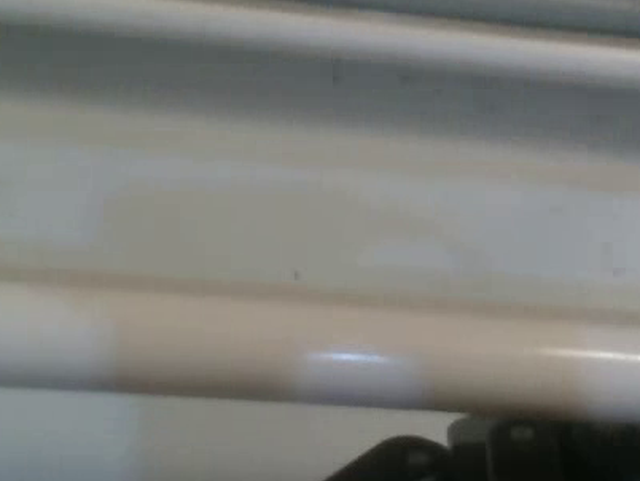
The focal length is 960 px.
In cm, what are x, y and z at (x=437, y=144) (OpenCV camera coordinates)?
(4.6, -3.8, 37.7)

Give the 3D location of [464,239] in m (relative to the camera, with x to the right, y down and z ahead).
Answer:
(0.052, 0.000, 0.348)

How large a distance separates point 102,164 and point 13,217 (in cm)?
3.7

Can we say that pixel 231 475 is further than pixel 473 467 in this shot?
Yes

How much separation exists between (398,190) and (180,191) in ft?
0.264

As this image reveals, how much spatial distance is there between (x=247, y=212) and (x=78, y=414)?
94 mm

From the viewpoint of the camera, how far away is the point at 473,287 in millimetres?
335

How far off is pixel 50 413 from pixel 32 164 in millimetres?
99

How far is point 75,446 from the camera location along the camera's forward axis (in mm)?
287

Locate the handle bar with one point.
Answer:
(359, 355)

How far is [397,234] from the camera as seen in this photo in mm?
347

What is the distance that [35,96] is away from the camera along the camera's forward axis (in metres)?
0.370

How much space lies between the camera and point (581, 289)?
0.339 meters

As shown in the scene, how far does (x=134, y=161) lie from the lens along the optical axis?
35.5 cm

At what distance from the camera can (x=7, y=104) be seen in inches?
14.42

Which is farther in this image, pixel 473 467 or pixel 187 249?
pixel 187 249

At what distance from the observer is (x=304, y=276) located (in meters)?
0.332

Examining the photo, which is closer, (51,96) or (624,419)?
(624,419)
